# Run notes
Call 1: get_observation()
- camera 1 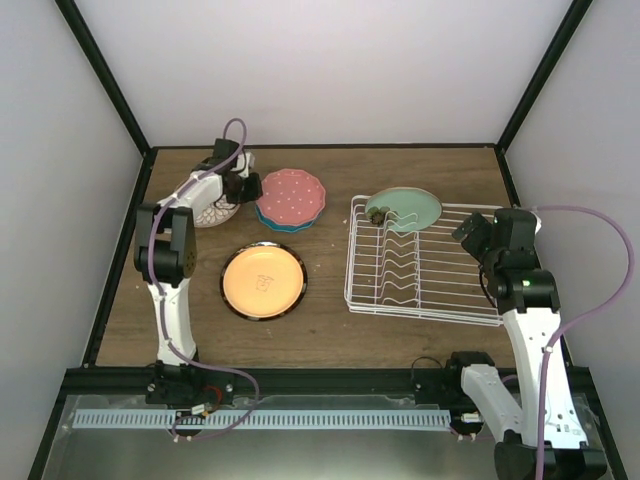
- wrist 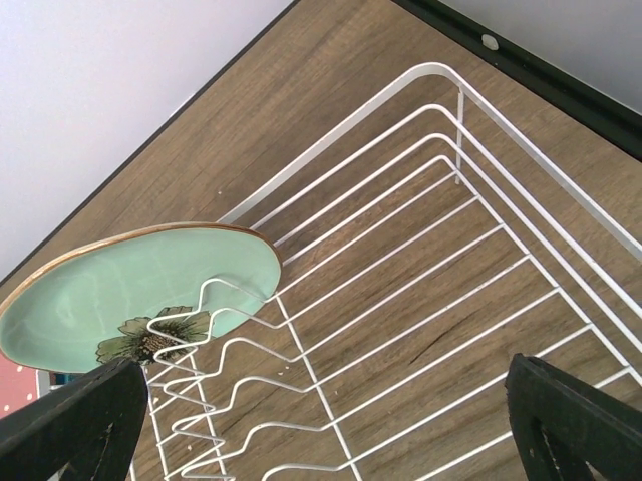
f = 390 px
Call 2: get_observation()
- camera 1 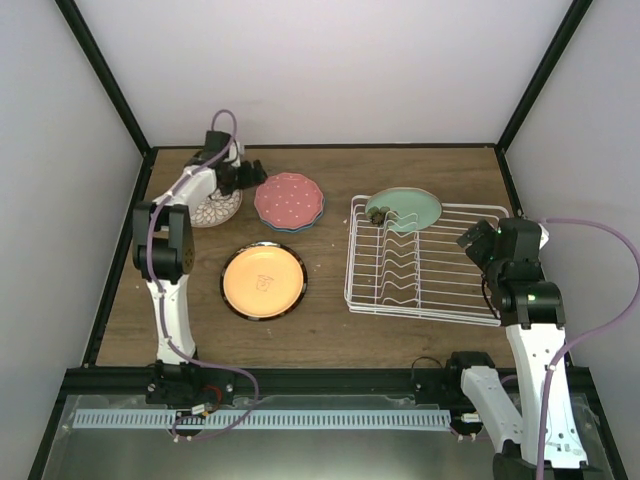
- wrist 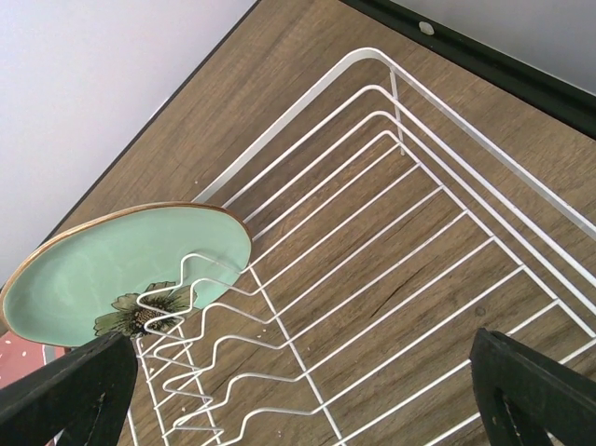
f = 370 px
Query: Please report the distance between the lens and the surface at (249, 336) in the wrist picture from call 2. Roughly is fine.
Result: The surface at (249, 336) in the wrist picture from call 2 appears at a camera distance of 15 inches.
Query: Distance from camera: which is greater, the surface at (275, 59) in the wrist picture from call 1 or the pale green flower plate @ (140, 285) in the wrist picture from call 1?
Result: When the surface at (275, 59) in the wrist picture from call 1 and the pale green flower plate @ (140, 285) in the wrist picture from call 1 are compared by camera distance, the farther is the surface at (275, 59) in the wrist picture from call 1.
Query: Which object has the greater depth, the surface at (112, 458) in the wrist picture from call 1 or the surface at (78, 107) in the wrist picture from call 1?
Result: In terms of distance to the camera, between the surface at (112, 458) in the wrist picture from call 1 and the surface at (78, 107) in the wrist picture from call 1 the larger belongs to the surface at (78, 107) in the wrist picture from call 1.
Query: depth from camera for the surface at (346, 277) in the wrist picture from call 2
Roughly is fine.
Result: In camera coordinates, the surface at (346, 277) in the wrist picture from call 2 has a depth of 14 inches.
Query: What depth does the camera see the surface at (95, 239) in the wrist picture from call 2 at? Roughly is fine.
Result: Seen from the camera, the surface at (95, 239) in the wrist picture from call 2 lies at a depth of 10 inches.
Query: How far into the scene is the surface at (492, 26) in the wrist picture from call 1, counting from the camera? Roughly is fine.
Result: The depth at the surface at (492, 26) in the wrist picture from call 1 is 17 inches.
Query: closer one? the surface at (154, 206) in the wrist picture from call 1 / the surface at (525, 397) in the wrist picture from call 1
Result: Depth-wise, of the surface at (154, 206) in the wrist picture from call 1 and the surface at (525, 397) in the wrist picture from call 1, the nearer is the surface at (525, 397) in the wrist picture from call 1.
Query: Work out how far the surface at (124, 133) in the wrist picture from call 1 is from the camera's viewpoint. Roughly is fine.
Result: The camera sees the surface at (124, 133) in the wrist picture from call 1 at a depth of 22 inches.
